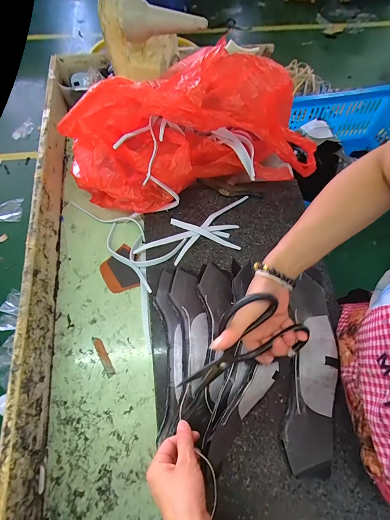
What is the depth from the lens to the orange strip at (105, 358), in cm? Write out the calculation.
Edge pixels: (95, 337), (111, 376)
Physical size across the line of sight ≈ 7.4 cm
Apparent size = √((111 - 95)² + (376 - 337)²) = 42 px
Focal length ≈ 280 px
Depth = focal length · physical size / apparent size = 280 · 7.4 / 42 = 49.3 cm
